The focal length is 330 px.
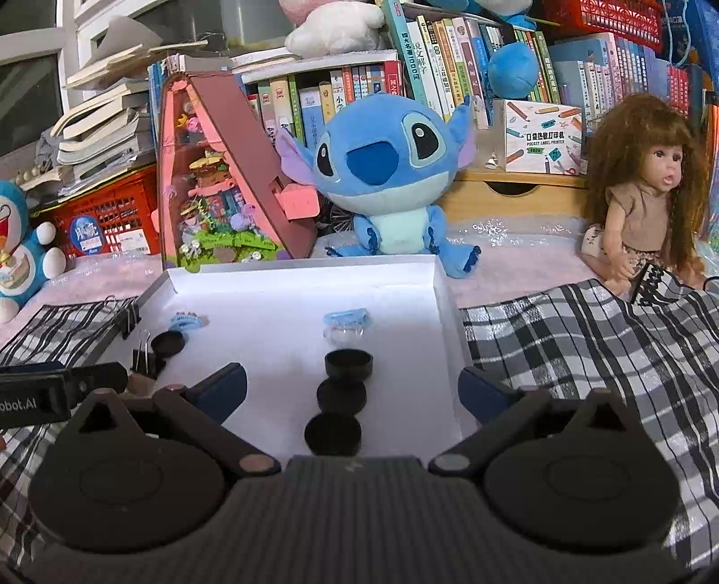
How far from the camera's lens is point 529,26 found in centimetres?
33.8

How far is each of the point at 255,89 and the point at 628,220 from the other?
0.50 m

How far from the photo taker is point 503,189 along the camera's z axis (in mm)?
393

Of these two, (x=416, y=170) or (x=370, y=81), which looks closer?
(x=416, y=170)

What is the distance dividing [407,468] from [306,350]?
211 mm

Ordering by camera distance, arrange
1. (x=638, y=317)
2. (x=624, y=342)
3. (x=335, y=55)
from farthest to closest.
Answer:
(x=335, y=55), (x=638, y=317), (x=624, y=342)

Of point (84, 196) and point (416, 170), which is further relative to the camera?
point (84, 196)

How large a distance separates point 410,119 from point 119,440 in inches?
11.93

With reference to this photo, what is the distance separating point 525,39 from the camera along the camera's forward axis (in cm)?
32.6

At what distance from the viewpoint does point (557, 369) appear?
198 mm

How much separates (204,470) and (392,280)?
0.28 meters

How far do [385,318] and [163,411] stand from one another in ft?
0.74

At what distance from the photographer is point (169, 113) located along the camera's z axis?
267 mm

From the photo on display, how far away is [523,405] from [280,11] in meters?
0.77

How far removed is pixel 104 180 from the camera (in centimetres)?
36.9

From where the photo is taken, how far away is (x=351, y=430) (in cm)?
18.4

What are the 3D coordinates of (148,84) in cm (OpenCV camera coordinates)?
(-29.9, -29.2, 35.0)

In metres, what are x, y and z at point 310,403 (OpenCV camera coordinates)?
(-0.030, 0.079, 0.216)

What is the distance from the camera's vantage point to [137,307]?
0.923ft

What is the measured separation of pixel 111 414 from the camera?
6.3 centimetres

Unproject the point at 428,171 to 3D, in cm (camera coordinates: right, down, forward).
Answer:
(6.6, -10.4, 28.7)

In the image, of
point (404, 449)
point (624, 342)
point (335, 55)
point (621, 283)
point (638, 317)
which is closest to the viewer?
point (404, 449)

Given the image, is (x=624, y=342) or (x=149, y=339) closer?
(x=624, y=342)
